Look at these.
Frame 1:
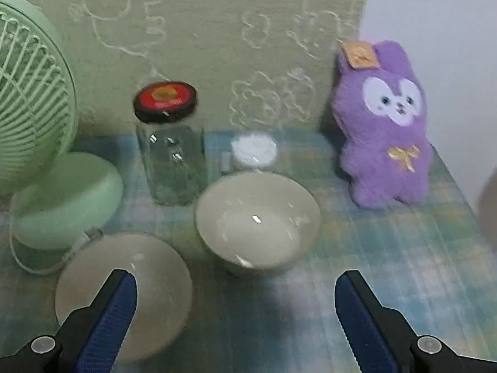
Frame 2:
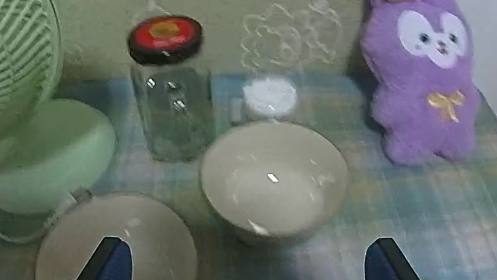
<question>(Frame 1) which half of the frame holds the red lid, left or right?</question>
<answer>left</answer>
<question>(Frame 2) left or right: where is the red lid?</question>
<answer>left</answer>
